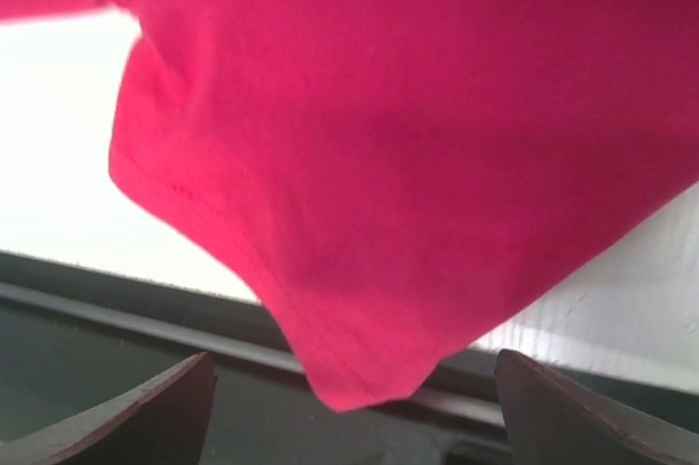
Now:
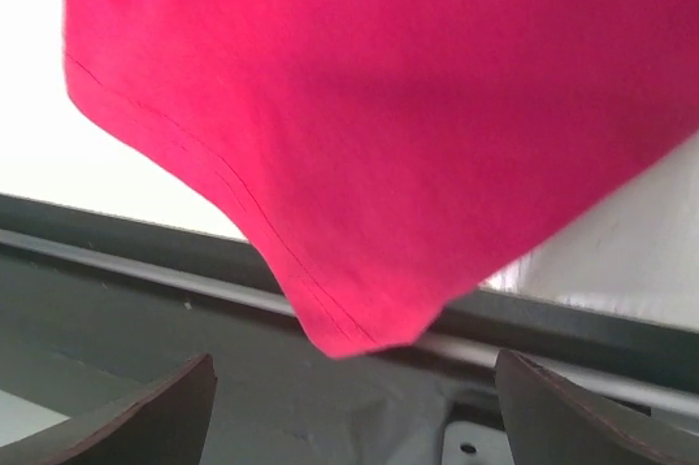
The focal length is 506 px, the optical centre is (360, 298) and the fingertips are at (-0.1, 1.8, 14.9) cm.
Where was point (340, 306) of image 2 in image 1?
[344, 362]
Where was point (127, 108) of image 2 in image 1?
[162, 189]
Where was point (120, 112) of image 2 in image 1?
[155, 192]
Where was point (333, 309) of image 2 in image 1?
[337, 365]
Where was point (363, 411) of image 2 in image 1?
[362, 463]
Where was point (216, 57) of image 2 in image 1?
[241, 148]
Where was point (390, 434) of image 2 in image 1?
out of view
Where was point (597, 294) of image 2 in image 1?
[575, 353]
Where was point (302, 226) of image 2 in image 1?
[310, 288]
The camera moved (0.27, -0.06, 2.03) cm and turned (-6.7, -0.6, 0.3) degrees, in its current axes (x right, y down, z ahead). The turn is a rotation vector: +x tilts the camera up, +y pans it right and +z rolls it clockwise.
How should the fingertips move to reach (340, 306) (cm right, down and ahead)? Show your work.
Same point in image 1: (344, 362)
Lens distortion: small, but the parallax is too slight for a reliable depth
Depth ≈ 16.7 cm
Right of the camera = (x − centre x) × depth / focal length = (340 − 360) × 16.7 / 506 = -0.7 cm
Down from the camera = (y − centre y) × depth / focal length = (306 − 298) × 16.7 / 506 = 0.3 cm
Offset = (right, down, depth) − fingertips = (-0.7, 0.3, 16.7) − (-0.1, 1.8, 14.9) = (-0.6, -1.5, 1.8) cm
Would the fingertips close on that exact spot? no
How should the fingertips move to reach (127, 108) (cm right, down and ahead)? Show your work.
Same point in image 1: (162, 189)
Lens distortion: small
Without the rotation = (162, 189) rotated by (6.7, 0.6, -0.3) degrees = (161, 127)
Disparity in x = 161 − 127 = 34 px
Pixels from centre = 161 − 360 = -199 px
Depth = (focal length × move right − pixels from centre × move ahead) / disparity = (506 × 0.27 − (-199) × 2.03) / 34 = (136.62 − (-403.97)) / 34 = 540.59 / 34 = 15.9 cm
Right of the camera ≈ -7.4 cm
Down from the camera ≈ -6.1 cm
Offset = (right, down, depth) − fingertips = (-7.4, -6.1, 15.9) − (-0.1, 1.8, 14.9) = (-7.3, -7.9, 1.0) cm
Would the fingertips close on that exact spot? no
